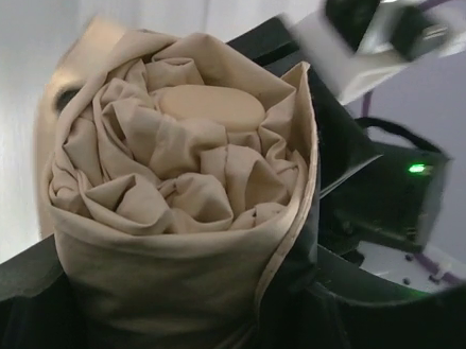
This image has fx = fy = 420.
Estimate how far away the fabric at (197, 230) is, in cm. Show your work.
True size ≈ 5.2 cm
Endpoints: (42, 192), (286, 253)
Apparent size = sqrt((286 - 42)^2 + (253 - 192)^2) = 252 px
Distance from the camera = focal length * true size / apparent size = 420 * 5.2 / 252 = 8.7 cm
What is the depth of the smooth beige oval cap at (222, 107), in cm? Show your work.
True size ≈ 2.3 cm
Endpoints: (163, 94), (263, 117)
Apparent size = sqrt((263 - 163)^2 + (117 - 94)^2) = 103 px
Distance from the camera = focal length * true size / apparent size = 420 * 2.3 / 103 = 9.4 cm
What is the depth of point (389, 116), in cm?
71.4
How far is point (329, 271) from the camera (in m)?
0.08
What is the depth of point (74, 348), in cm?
9.6
